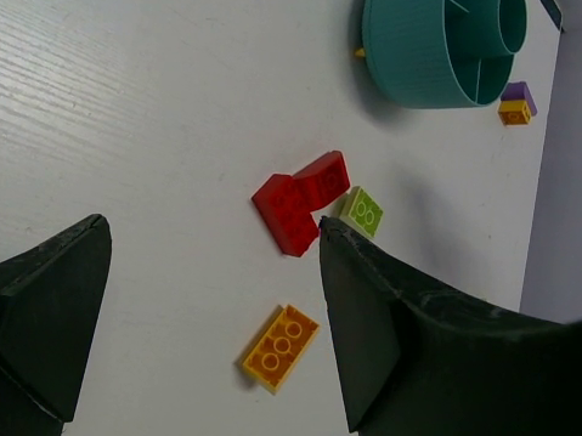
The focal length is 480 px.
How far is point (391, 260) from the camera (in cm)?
10.6
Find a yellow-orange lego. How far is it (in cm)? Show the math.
Position in the image: (292, 332)
Opposite edges: (257, 380), (302, 313)
Size in pixels = sqrt((302 - 257)**2 + (380 - 313)**2) = 81 px
Real size ~ 6.5 cm
Distance from the camera = focal length * real size / size in pixels = 480 * 6.5 / 81 = 38.5 cm
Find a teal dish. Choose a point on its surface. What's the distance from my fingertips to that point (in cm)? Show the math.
Where the fingertips would meet: pixel (213, 227), depth ~ 14.9 cm
Teal dish: pixel (442, 32), depth ~ 37.5 cm
Ahead = object depth - fingertip depth = 37.5 - 14.9 = 22.6 cm
Right of the fingertips ~ 17.4 cm
Down from the fingertips ~ -12.9 cm
Distance = sqrt(ahead**2 + right**2 + down**2) = sqrt(22.6**2 + 17.4**2 + (-12.9)**2) = 31.3 cm
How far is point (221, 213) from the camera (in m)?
0.364
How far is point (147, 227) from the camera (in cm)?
32.4
